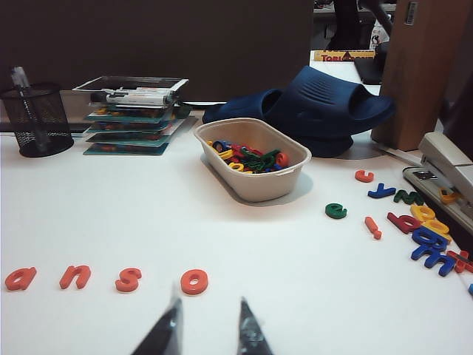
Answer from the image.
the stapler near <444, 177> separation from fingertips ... 39.4 cm
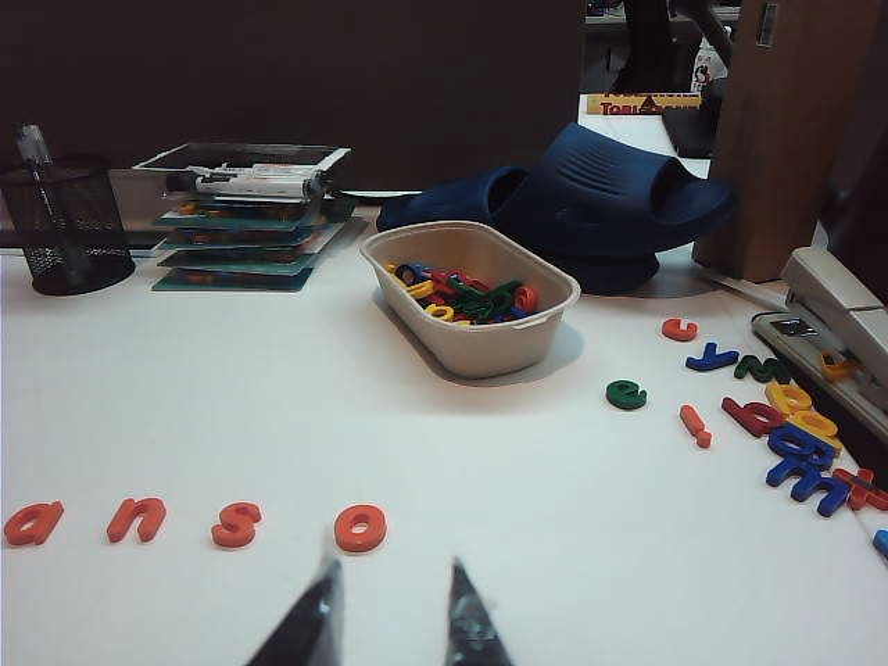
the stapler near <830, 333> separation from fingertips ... 39.4 cm
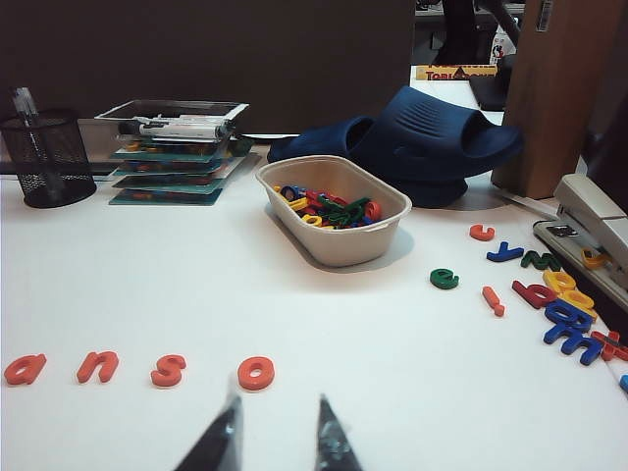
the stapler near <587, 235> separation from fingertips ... 39.2 cm
